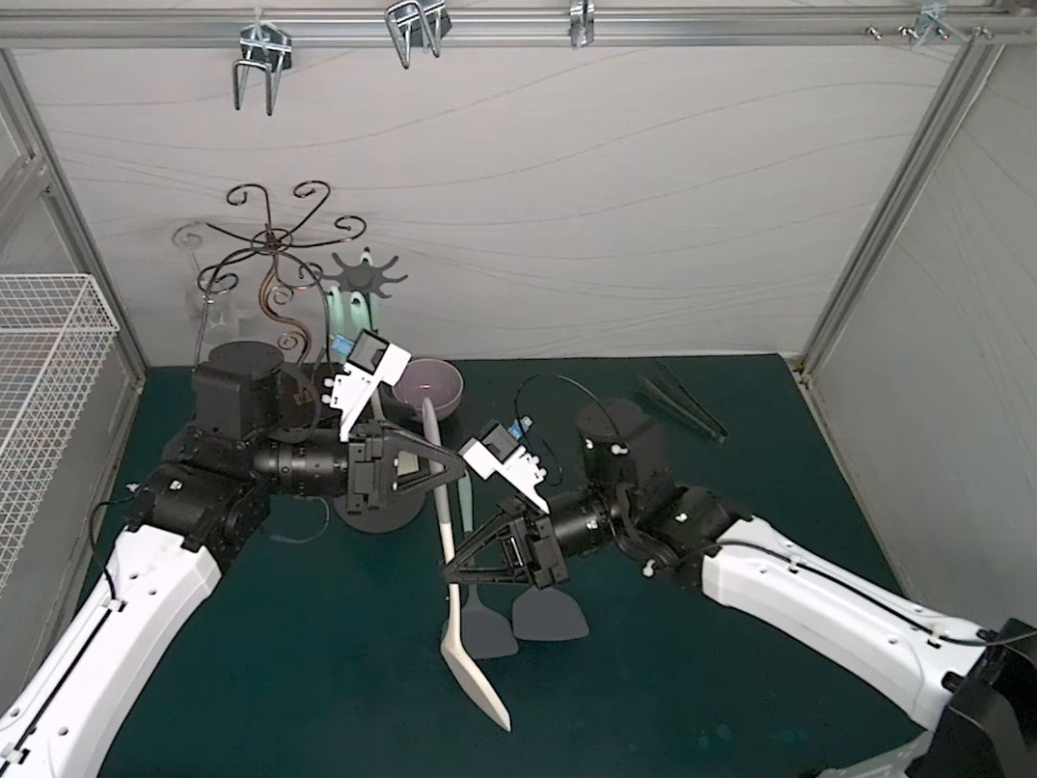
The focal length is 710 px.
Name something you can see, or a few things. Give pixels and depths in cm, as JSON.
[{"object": "clear wine glass", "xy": [214, 312], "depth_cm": 100.2}, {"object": "black tongs", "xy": [702, 420], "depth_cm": 115.9}, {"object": "bronze swirl mug tree", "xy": [292, 297], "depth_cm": 101.7}, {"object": "grey utensil rack stand", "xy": [364, 275], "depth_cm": 76.6}]
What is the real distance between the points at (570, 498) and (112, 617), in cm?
38.3
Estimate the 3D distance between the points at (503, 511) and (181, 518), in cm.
28.2
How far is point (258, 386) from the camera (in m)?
0.53
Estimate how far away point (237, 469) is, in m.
0.55
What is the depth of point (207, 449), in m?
0.55
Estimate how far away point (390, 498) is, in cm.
59.0
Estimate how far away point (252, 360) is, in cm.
54.9
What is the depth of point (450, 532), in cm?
63.6
